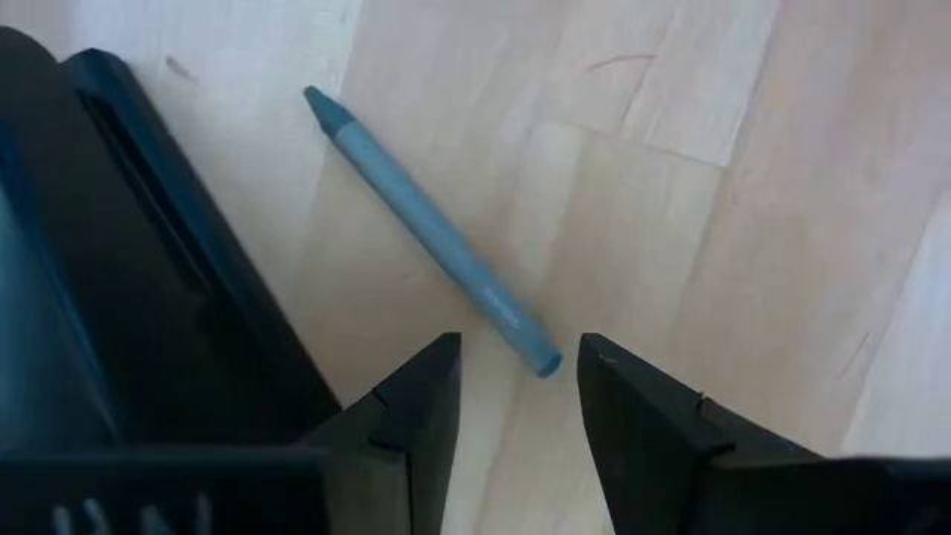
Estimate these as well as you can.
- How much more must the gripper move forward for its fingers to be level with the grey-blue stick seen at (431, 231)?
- Around 0.015 metres
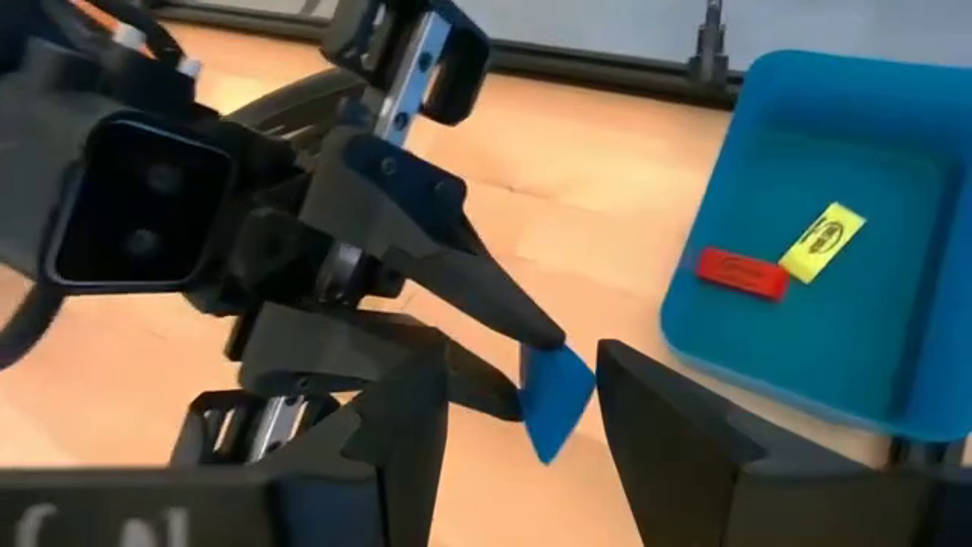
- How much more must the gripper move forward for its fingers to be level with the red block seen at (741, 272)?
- Around 0.187 metres
